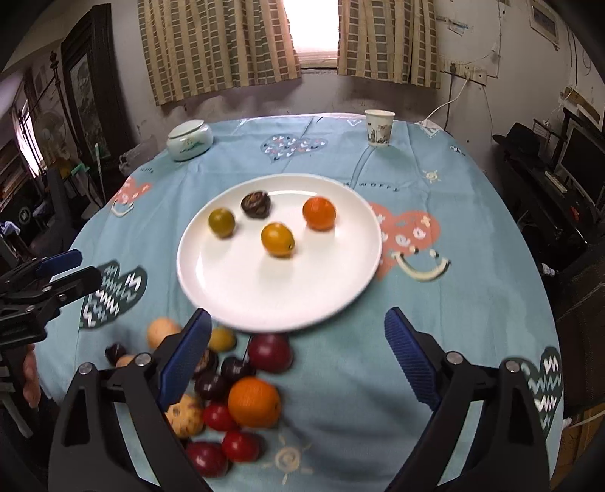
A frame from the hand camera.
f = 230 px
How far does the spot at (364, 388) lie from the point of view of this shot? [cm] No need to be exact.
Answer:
18 cm
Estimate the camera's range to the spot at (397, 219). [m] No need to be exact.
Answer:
0.32 m
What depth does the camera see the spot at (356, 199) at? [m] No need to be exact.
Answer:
0.31 m
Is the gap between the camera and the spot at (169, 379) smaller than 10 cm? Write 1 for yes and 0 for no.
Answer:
1
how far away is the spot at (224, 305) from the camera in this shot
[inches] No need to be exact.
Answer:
10 in
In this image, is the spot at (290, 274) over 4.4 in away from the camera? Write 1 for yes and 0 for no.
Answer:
1
